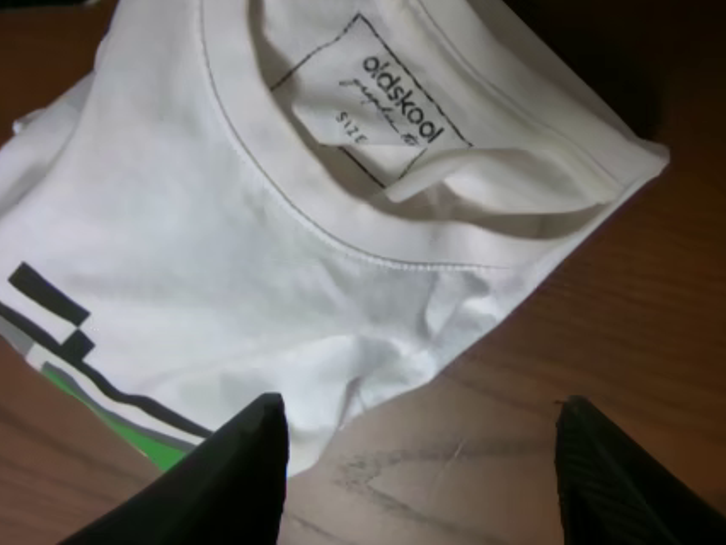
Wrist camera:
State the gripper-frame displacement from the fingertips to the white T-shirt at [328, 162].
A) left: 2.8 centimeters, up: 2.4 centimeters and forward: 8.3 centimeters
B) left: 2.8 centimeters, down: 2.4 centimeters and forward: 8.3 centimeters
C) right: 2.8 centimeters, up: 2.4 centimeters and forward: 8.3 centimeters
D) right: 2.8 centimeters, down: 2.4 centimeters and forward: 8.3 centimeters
A)
